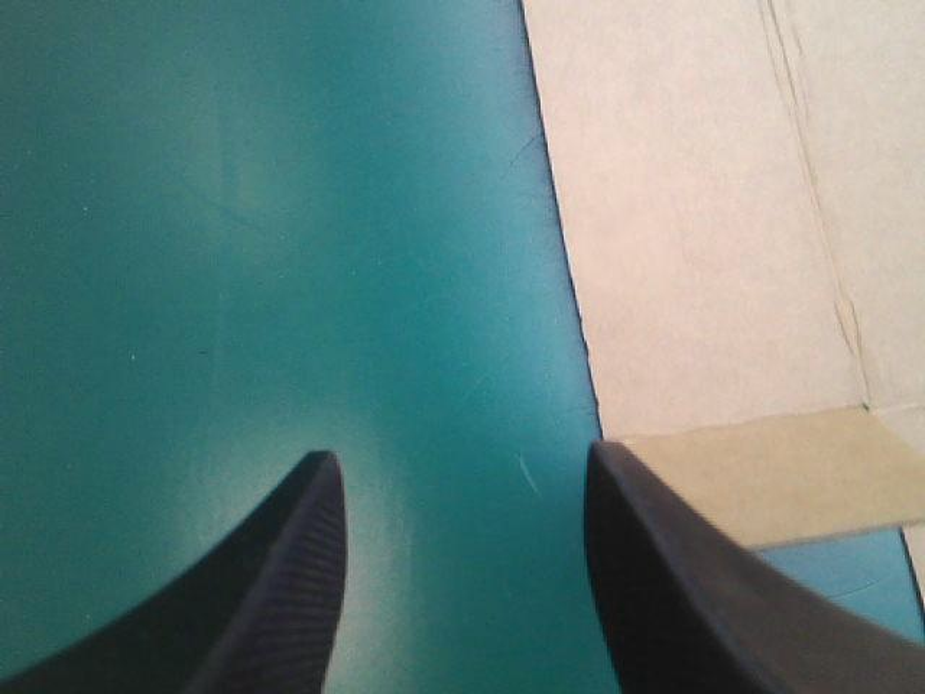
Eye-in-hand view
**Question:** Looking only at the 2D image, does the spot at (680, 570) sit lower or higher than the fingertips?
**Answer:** lower

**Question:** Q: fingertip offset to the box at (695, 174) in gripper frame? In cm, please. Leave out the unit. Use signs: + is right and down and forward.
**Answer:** (9.9, -2.0, 19.5)

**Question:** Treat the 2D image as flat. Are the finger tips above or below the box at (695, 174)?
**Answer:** below

